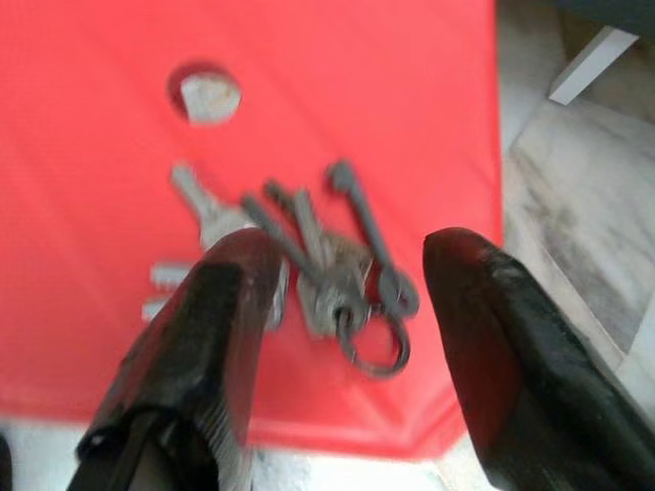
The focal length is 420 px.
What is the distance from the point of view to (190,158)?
156mm

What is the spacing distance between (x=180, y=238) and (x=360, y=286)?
0.07 meters

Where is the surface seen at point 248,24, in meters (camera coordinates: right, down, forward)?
(-0.034, -0.096, 0.185)

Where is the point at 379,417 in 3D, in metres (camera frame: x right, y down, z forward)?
(0.017, 0.058, 0.132)

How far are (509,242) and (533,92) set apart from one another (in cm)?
34.6

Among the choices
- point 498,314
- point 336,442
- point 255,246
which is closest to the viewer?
point 498,314

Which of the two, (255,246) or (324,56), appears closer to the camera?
(255,246)

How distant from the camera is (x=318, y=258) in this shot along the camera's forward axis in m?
0.14

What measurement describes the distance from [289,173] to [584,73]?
2.472ft

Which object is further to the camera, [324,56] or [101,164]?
[324,56]

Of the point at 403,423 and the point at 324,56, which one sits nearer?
the point at 403,423

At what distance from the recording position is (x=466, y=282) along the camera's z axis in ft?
0.24

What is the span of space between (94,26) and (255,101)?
0.08 m

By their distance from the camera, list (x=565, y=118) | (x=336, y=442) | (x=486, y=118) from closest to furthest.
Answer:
(x=336, y=442) → (x=486, y=118) → (x=565, y=118)

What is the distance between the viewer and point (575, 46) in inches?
32.42

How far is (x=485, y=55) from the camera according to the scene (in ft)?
0.65

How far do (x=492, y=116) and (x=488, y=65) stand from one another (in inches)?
1.14

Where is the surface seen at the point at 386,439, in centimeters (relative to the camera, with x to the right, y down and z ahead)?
(2.0, 6.5, 13.1)

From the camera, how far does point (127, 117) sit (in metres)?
0.16

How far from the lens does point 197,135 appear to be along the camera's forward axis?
16.1cm

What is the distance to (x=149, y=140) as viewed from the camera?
0.16m

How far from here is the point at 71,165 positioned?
15.0cm
